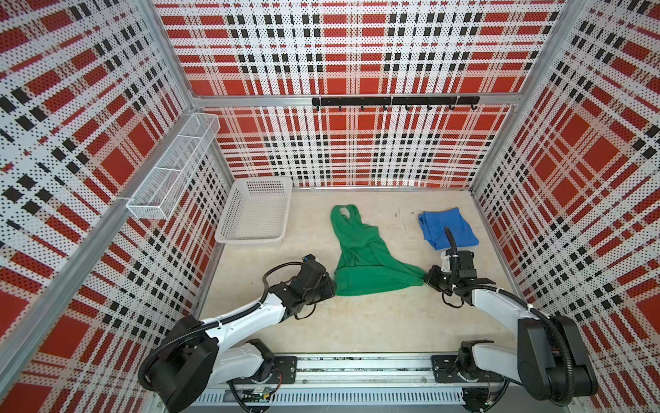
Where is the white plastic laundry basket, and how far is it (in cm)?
(255, 210), 115.2 cm
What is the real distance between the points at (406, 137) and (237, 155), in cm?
74.7
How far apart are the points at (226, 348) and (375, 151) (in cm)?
92.6
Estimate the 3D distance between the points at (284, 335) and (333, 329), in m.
0.163
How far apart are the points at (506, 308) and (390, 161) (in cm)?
80.3
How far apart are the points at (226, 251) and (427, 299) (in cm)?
80.5
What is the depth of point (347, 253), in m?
0.991
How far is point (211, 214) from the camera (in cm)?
107.6
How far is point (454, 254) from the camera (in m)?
0.724
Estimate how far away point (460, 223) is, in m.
1.066
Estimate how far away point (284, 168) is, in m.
1.203
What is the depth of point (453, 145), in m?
1.096
